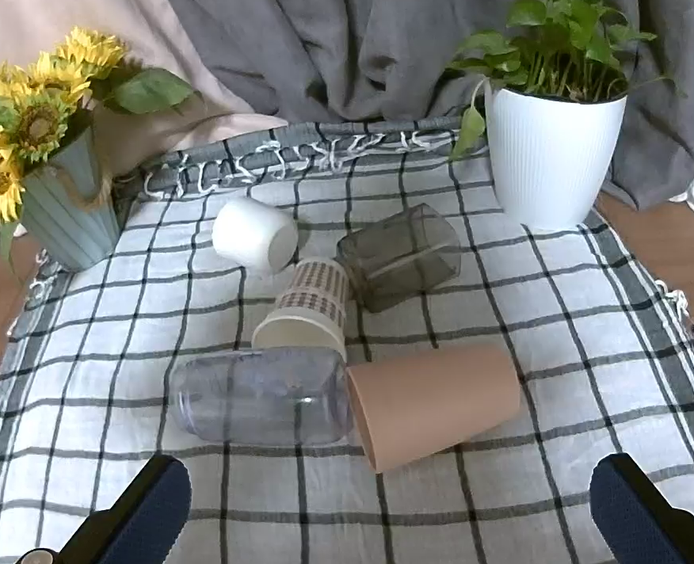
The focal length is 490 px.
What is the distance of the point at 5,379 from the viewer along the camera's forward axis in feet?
1.451

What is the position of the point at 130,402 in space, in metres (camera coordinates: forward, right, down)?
(0.398, -0.196, 0.104)

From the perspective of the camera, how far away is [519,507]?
0.937 ft

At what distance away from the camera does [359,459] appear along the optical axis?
0.332m

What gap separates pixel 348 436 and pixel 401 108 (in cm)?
40.2

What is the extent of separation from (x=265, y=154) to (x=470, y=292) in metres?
0.331

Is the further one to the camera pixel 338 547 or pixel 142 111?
pixel 142 111

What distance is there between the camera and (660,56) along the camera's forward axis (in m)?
0.385

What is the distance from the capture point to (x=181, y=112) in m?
0.587

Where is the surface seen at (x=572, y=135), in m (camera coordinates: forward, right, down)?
(0.386, 0.196, -0.133)

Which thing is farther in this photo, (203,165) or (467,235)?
(203,165)

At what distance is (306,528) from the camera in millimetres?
300

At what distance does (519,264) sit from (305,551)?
0.318 meters

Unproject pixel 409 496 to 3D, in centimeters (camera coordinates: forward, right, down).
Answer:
(30.6, 4.1, 14.5)

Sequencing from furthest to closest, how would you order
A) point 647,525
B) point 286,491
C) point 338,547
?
point 286,491, point 338,547, point 647,525

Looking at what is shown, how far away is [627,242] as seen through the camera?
0.436 meters

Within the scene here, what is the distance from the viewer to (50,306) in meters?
0.518

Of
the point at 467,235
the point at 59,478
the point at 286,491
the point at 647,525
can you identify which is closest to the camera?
the point at 647,525

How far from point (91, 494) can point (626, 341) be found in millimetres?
468

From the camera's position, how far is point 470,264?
18.00 inches

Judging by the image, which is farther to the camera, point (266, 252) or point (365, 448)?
point (266, 252)

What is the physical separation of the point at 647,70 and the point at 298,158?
43.1cm

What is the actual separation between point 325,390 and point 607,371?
22.5 centimetres
